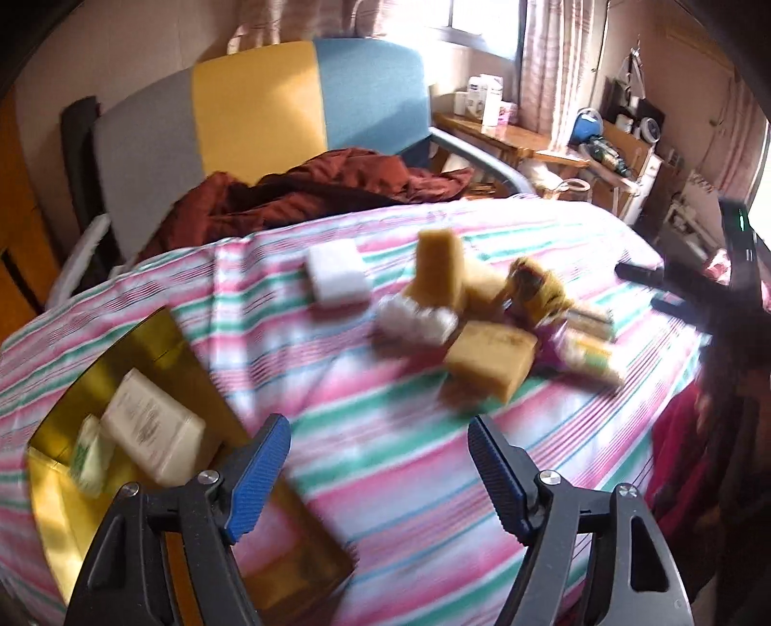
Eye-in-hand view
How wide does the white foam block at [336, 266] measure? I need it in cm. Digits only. 6.2
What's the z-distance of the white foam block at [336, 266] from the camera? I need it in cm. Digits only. 32.1
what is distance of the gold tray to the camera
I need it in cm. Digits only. 15.2
